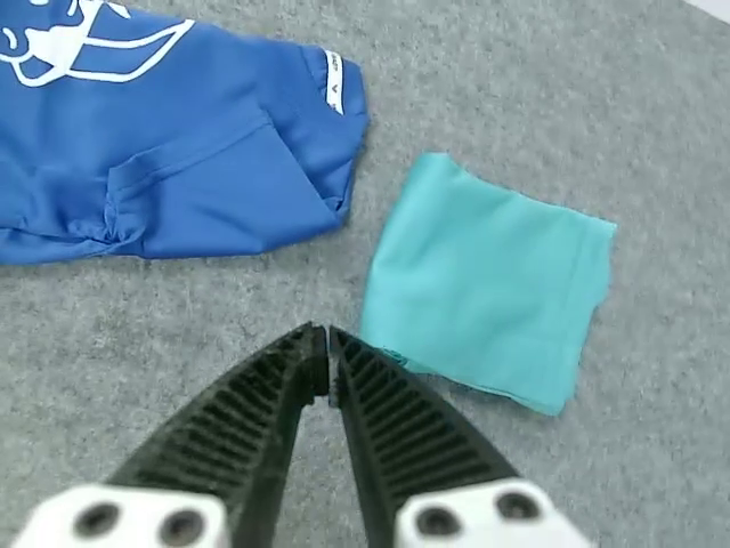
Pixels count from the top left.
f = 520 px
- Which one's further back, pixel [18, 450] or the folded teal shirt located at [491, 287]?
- The folded teal shirt located at [491, 287]
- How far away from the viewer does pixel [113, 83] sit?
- Around 295 mm
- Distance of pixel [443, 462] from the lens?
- Around 89 mm
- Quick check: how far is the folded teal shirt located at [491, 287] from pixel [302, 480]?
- Around 176 mm
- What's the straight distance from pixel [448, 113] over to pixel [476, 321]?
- Around 158 mm
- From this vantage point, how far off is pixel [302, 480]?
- Around 314 mm
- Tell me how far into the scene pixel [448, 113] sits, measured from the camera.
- Around 391 mm
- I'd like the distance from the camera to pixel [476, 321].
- Around 349 mm
